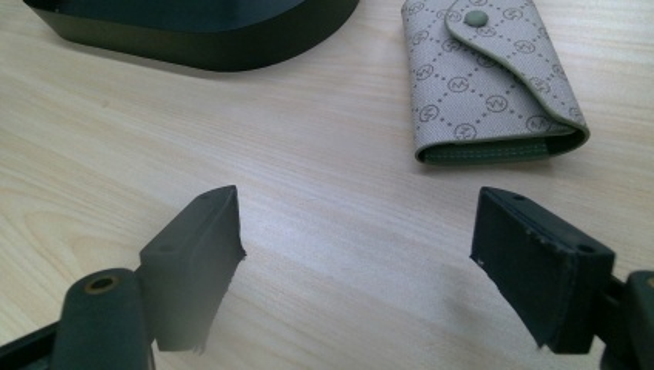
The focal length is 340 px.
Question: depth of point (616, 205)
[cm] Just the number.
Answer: 12.9

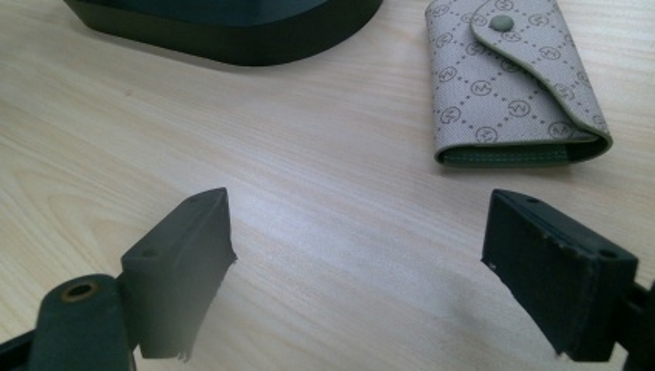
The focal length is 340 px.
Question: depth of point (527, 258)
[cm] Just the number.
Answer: 8.2

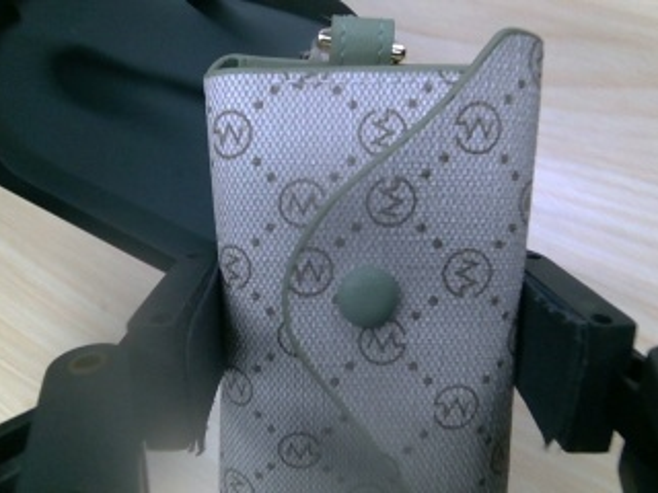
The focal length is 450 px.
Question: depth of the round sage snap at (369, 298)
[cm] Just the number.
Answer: 7.4

